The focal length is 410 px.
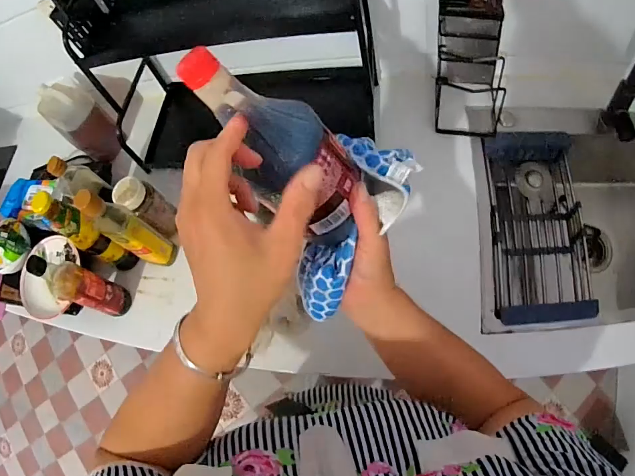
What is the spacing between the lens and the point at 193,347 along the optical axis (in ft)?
0.91

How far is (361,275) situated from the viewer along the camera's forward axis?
1.253ft

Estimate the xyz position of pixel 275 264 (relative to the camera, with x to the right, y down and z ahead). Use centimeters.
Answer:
(-2.6, 1.7, 25.6)

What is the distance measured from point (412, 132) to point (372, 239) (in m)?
0.49

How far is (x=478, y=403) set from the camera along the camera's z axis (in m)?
0.38

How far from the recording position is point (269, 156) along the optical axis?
30.7 cm

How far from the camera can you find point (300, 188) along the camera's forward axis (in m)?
0.25

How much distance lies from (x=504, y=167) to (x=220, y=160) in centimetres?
68.4

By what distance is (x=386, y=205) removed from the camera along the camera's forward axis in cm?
36.8

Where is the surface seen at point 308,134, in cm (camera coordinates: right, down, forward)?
(-0.7, -8.1, 31.3)

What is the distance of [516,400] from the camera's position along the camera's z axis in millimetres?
385

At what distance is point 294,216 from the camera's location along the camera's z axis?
0.25 meters

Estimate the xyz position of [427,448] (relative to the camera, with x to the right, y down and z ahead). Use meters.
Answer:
(0.090, 0.169, 0.290)

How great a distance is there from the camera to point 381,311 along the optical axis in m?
0.39

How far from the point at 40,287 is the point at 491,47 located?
1.01 m
